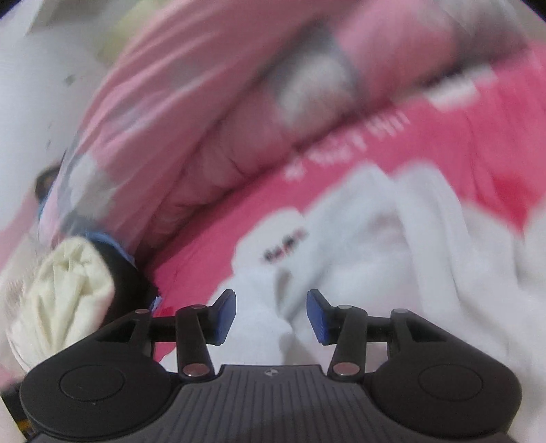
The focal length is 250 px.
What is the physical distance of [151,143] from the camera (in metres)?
0.352

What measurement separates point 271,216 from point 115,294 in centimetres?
28.8

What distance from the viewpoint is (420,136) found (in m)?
0.266

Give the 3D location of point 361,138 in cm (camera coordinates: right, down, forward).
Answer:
(12.1, -11.5, 32.9)

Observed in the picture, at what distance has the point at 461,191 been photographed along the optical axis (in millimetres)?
191

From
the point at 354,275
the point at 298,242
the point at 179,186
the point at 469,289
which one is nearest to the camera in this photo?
the point at 469,289

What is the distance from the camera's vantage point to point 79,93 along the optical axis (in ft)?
4.262

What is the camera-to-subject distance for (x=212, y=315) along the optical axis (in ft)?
0.331

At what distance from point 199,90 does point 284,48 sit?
14.6 centimetres

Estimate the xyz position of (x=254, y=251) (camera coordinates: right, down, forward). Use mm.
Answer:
(-22, 37, 317)

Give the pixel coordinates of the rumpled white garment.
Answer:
(394, 260)

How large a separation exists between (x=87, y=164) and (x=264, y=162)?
30.6 centimetres

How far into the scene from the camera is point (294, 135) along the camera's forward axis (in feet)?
1.262

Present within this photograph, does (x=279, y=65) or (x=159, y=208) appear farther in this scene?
(x=159, y=208)

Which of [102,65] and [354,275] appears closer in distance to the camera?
[354,275]

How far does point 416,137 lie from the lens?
0.883 ft

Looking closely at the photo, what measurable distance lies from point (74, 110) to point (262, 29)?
172.2 cm

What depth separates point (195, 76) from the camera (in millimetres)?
307
